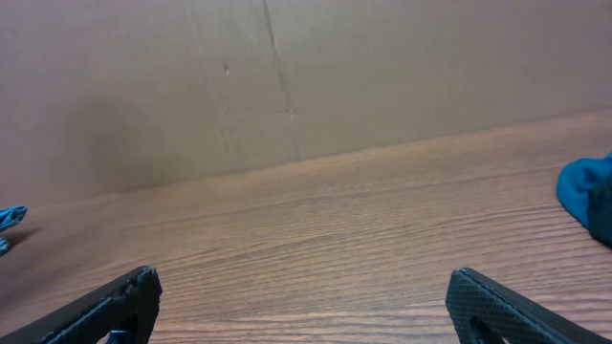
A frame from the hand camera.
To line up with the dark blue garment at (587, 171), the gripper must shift right.
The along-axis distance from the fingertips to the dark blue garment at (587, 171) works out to 0.26 m.
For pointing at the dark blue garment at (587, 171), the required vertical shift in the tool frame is down.
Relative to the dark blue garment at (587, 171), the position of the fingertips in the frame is lower.
